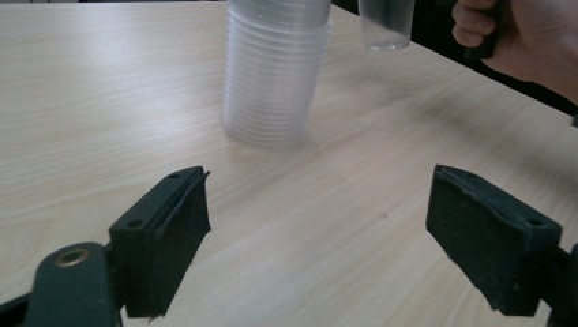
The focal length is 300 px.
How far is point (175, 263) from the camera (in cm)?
7.5
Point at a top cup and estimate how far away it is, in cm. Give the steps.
Location: (288, 15)
Edge pixels: (239, 14), (327, 14)
Span in the image = 327 − 239 = 88 px
Physical span ≈ 5.5 cm
Distance from the camera = focal length × physical span ÷ span in the image = 300 × 5.5 ÷ 88 = 18.8 cm
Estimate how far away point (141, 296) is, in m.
0.066
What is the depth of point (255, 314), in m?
0.144
